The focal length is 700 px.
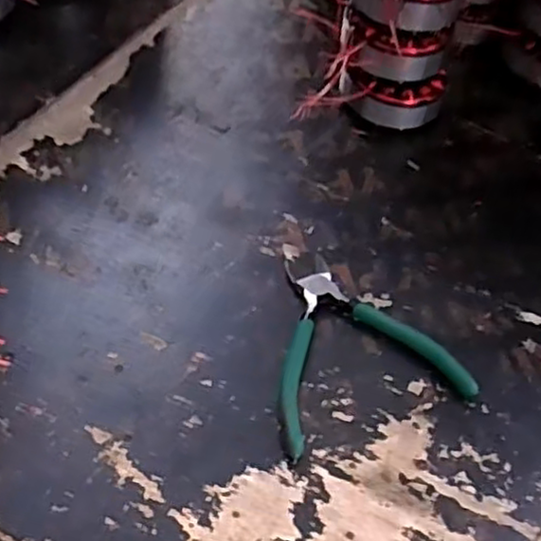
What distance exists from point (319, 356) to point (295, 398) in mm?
39

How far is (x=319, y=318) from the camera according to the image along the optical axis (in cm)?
48.2

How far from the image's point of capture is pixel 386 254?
523 mm

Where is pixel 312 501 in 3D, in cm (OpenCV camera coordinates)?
(2.4, 13.6, 39.8)

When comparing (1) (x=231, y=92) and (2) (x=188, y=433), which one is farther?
(1) (x=231, y=92)

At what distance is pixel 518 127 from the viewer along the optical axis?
627 mm

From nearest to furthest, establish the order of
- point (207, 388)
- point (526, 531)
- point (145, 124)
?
point (526, 531) → point (207, 388) → point (145, 124)

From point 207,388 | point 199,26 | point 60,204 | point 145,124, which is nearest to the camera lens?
point 207,388

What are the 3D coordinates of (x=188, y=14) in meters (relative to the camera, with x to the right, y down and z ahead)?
(-0.071, -0.222, 0.670)

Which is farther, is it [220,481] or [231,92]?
[231,92]

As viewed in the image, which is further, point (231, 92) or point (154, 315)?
point (231, 92)

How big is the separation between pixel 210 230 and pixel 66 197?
10.7 centimetres

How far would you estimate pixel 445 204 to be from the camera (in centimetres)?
56.2

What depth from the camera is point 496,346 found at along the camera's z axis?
0.478m

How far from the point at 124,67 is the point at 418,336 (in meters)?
0.339

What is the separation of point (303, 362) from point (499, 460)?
140 mm

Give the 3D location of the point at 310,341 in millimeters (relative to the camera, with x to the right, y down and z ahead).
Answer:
(27, 48, 466)

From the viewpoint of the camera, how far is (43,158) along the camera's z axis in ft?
1.811

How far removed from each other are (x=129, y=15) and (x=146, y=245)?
0.913ft

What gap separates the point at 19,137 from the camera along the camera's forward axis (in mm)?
563

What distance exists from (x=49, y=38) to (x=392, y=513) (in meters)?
0.494

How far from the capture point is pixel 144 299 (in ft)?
1.591

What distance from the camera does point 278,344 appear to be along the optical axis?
0.469 metres
